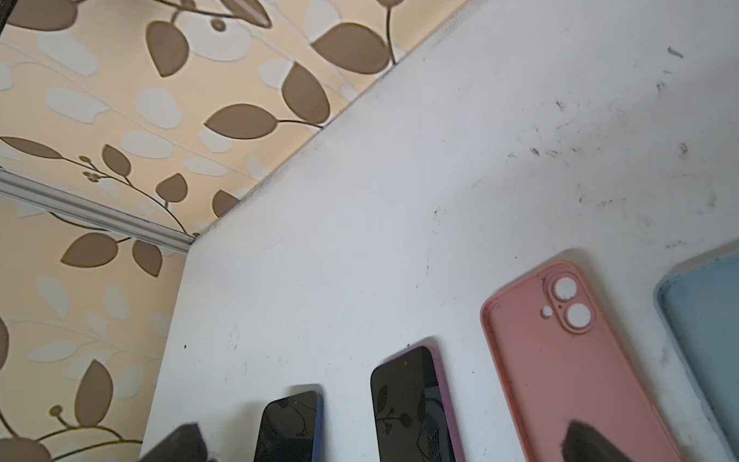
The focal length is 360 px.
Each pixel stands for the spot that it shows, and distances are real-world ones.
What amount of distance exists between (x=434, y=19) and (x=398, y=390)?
0.41m

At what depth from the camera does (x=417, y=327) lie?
30.7cm

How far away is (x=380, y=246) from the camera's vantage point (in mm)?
377

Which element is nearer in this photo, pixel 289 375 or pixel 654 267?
pixel 654 267

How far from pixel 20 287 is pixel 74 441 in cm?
28.2

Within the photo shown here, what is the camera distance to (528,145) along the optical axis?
11.40 inches

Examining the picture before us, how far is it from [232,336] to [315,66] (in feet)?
1.28

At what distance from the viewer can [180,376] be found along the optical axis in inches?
25.80

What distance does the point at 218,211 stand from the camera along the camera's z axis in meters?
0.80

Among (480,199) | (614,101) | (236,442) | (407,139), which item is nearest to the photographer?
(614,101)

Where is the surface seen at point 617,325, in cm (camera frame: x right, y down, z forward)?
(14.3, 5.1, 20.4)

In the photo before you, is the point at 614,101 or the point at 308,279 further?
the point at 308,279

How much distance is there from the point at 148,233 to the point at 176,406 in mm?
402

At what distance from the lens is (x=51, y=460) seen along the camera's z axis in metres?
0.64

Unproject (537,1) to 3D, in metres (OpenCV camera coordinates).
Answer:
(0.154, -0.195, 0.335)

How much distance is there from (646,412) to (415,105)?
0.34 m

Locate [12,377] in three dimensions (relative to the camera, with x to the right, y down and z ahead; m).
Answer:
(-0.617, 0.238, 0.640)

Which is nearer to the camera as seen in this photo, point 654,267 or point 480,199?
point 654,267

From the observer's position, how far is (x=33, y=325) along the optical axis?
68.2 cm

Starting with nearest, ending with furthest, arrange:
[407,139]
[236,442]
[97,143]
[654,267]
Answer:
1. [654,267]
2. [407,139]
3. [236,442]
4. [97,143]

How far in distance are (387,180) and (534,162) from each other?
166 mm

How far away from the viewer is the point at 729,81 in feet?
0.68

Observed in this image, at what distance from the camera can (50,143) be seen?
0.64 meters
